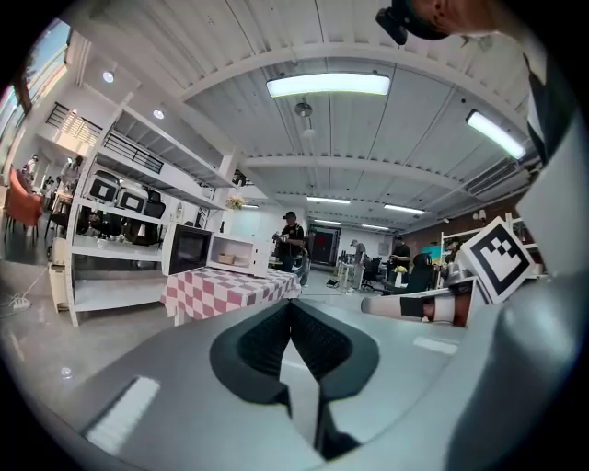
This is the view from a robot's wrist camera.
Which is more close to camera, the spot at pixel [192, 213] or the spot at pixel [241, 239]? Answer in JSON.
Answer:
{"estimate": "spot at pixel [241, 239]"}
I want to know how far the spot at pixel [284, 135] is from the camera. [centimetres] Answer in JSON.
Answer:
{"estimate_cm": 216}
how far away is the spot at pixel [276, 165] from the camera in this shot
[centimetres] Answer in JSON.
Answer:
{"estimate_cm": 283}
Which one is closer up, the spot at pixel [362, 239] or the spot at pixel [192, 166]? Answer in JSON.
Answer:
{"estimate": "spot at pixel [192, 166]"}
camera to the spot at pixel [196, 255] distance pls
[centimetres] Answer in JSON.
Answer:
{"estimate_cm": 73}
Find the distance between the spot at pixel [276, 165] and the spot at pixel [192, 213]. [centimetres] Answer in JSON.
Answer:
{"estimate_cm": 295}
